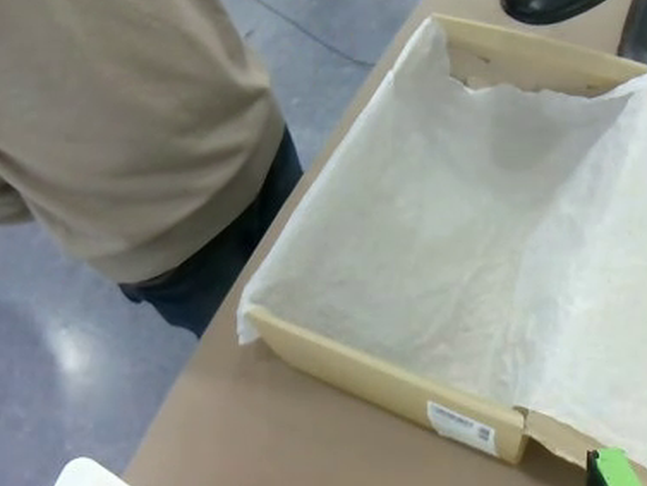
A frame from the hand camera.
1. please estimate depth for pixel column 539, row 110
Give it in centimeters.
Roughly 57.9 centimeters from the viewpoint.
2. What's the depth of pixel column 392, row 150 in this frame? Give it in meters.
0.542 meters.
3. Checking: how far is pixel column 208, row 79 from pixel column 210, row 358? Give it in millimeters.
I'd say 276 millimeters.
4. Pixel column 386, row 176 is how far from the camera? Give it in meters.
Pixel column 386, row 176 sits about 0.551 meters away.
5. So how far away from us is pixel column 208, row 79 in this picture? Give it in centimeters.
It's 61.5 centimeters away.
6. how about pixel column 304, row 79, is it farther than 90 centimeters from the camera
yes
